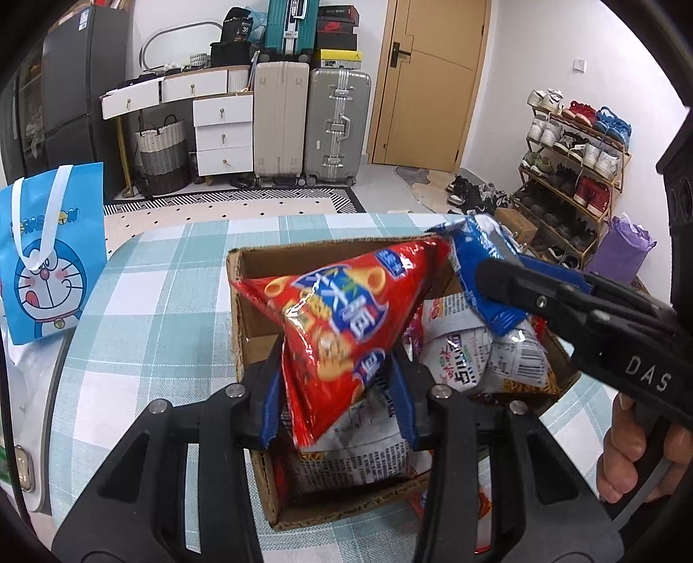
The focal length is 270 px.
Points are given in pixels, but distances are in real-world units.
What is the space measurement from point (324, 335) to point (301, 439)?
39 mm

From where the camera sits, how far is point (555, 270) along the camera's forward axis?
0.12 m

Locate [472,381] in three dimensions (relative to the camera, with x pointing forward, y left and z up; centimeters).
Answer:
(12.2, -7.2, -5.9)

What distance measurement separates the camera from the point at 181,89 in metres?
1.06

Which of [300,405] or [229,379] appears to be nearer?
[300,405]

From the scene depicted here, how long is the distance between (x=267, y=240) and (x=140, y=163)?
179.7cm

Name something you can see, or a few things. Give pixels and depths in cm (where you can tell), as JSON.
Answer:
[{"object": "cardboard box", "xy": [242, 303]}, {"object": "red crisp bag", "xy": [342, 321], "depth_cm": 9.3}, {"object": "white packet", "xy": [485, 351], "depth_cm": 12.4}]

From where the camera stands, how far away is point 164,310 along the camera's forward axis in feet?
0.82

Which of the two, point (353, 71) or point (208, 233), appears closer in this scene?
point (208, 233)

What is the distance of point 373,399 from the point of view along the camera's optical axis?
0.11 meters

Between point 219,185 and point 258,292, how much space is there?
1.74m

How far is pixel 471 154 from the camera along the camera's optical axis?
2351mm

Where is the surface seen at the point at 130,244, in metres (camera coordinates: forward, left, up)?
(0.327, 0.330, 0.043)

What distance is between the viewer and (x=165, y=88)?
40.06 inches

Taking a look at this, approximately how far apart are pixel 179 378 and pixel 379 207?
148.7 cm

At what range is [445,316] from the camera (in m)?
0.15

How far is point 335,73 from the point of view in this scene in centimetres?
123.0

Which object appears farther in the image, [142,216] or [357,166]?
[357,166]
